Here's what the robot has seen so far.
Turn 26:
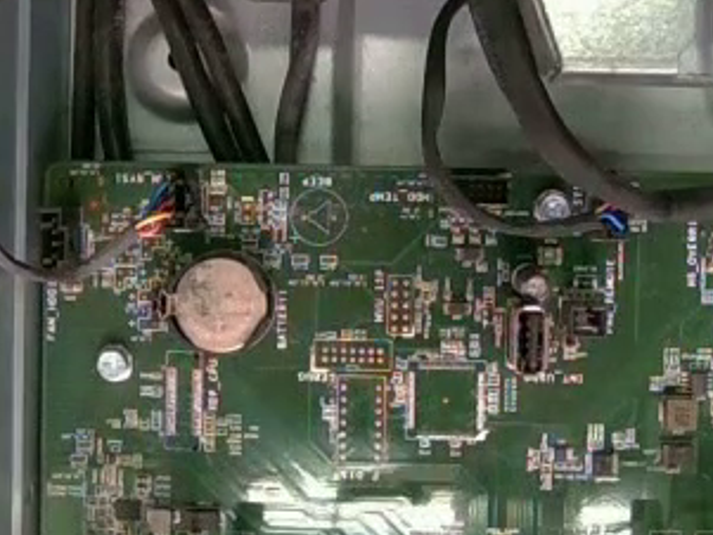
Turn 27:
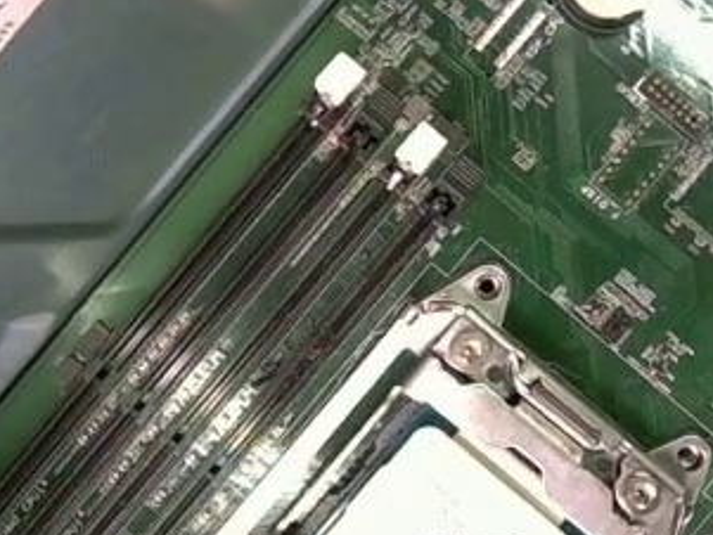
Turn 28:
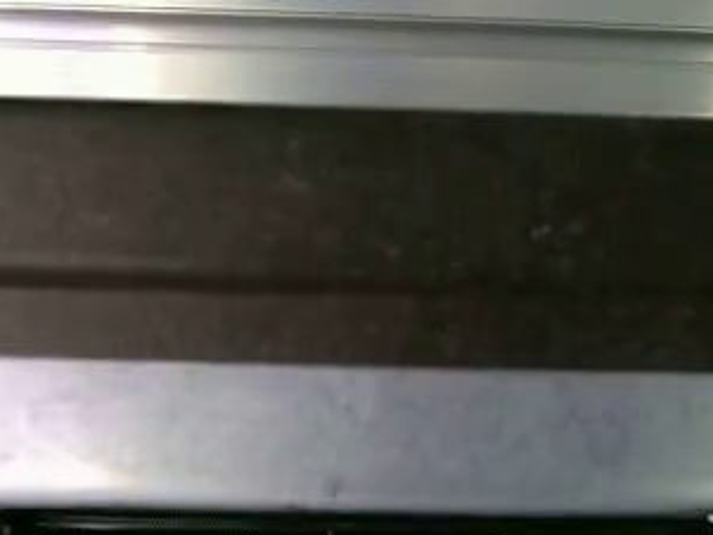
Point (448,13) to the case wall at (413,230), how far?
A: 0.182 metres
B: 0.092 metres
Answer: A
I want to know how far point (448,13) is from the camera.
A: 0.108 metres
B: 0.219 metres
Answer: B
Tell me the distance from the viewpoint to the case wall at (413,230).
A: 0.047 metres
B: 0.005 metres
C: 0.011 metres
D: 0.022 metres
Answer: A
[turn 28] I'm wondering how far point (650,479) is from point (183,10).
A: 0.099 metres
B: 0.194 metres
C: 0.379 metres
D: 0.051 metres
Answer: B
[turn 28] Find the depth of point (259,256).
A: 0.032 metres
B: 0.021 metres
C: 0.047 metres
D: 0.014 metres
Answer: C
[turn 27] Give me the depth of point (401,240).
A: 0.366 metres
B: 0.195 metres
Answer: B
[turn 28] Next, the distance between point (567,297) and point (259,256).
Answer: 0.016 metres
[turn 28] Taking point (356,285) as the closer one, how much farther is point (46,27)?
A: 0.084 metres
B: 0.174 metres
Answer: B
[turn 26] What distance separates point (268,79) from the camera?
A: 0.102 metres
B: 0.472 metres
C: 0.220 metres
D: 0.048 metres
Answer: C
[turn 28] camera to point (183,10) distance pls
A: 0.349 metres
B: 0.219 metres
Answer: B
